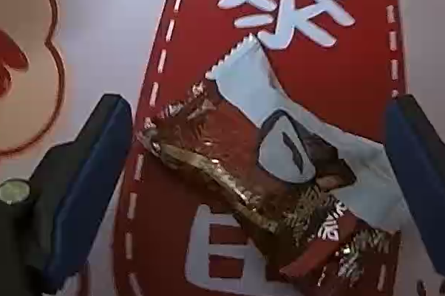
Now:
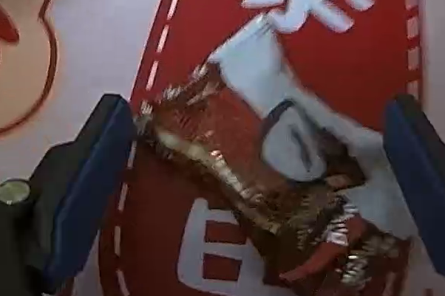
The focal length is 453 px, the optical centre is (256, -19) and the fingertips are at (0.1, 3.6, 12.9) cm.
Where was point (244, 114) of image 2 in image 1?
[241, 126]
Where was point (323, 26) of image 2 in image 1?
[309, 43]
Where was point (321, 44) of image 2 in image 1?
[307, 60]
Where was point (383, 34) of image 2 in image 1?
[364, 49]
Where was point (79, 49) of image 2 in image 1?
[85, 72]
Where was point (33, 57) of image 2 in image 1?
[42, 82]
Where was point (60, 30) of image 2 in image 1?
[67, 55]
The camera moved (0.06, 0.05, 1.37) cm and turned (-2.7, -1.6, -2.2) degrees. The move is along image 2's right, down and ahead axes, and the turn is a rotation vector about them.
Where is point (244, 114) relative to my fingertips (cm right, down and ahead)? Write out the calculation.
Same point in image 1: (241, 126)
Lens distortion: too large to triangulate
Depth by eye ≈ 12.4 cm
Right of the camera = (x − centre x) × depth ÷ focal length = (244 − 256) × 12.4 ÷ 453 = -0.3 cm
Down from the camera = (y − centre y) × depth ÷ focal length = (114 − (-19)) × 12.4 ÷ 453 = 3.6 cm
From the fingertips = (right, down, depth) − fingertips = (-0.3, 3.6, 12.4) − (0.1, 3.6, 12.9) = (-0.4, 0.0, -0.5) cm
Between the fingers? yes
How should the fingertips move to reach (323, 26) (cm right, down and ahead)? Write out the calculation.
Same point in image 1: (309, 43)
Lens distortion: small
With the camera's turn undone = (309, 43) rotated by (2.7, 1.6, 2.2) degrees = (320, 24)
Parallax in x = 320 − 323 = -3 px, too small to triangulate
Depth by eye ≈ 16.0 cm
Right of the camera = (x − centre x) × depth ÷ focal length = (323 − 256) × 16.0 ÷ 453 = 2.4 cm
Down from the camera = (y − centre y) × depth ÷ focal length = (26 − (-19)) × 16.0 ÷ 453 = 1.6 cm
From the fingertips = (right, down, depth) − fingertips = (2.4, 1.6, 16.0) − (0.1, 3.6, 12.9) = (2.3, -2.0, 3.1) cm
Between the fingers? no
